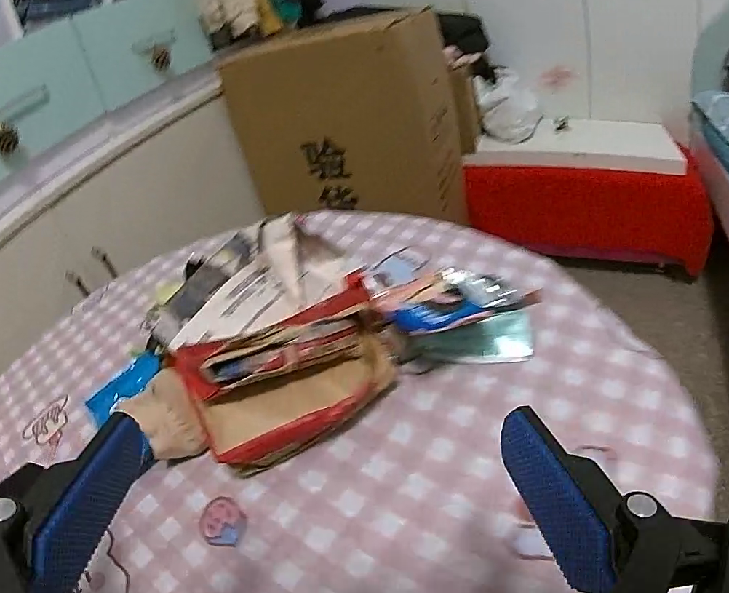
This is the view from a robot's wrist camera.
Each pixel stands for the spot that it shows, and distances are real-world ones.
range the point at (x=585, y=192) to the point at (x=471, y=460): 115 cm
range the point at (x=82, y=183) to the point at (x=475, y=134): 103 cm
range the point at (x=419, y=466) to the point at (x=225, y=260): 20 cm
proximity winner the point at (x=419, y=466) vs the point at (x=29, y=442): the point at (x=419, y=466)
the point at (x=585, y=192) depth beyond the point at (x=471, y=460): 92 cm
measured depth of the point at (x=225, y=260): 32 cm
